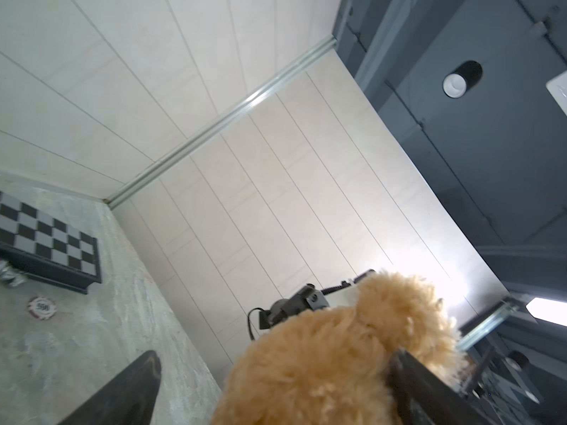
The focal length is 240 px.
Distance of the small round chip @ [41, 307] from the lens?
36.7cm

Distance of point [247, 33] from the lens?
63.7cm

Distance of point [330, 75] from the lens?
91.4cm

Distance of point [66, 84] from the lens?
44.6cm

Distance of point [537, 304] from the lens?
86.1cm

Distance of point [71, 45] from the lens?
40.8cm

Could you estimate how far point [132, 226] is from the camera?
80.7cm

